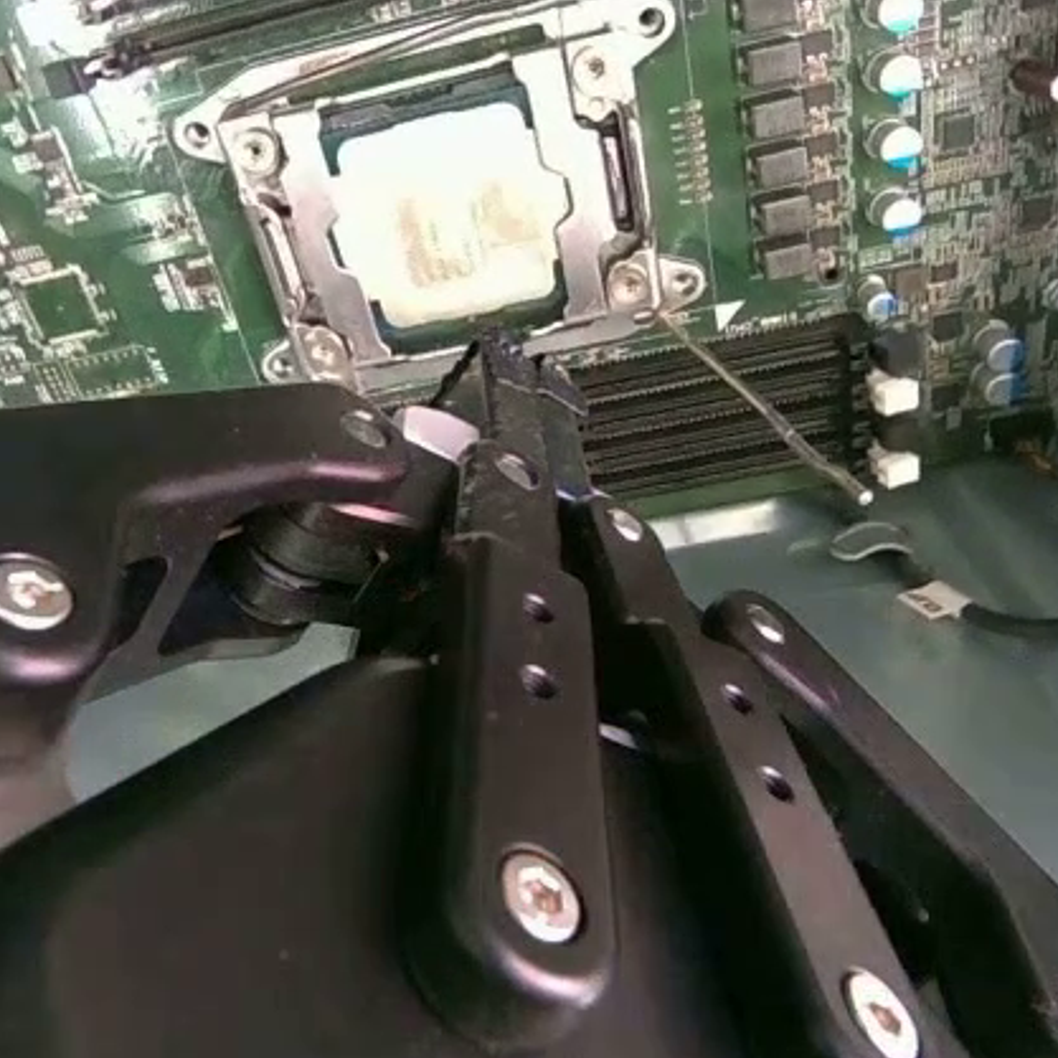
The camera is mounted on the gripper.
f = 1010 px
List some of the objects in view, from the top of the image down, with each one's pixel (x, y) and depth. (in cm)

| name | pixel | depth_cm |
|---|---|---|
| silver cylindrical capacitor | [894, 72] | 19.1 |
| silver cylindrical capacitor | [896, 143] | 19.8 |
| silver cylindrical capacitor | [896, 211] | 20.5 |
| silver cylindrical capacitor | [876, 303] | 21.6 |
| silver cylindrical capacitor | [995, 346] | 22.1 |
| silver cylindrical capacitor | [995, 389] | 22.7 |

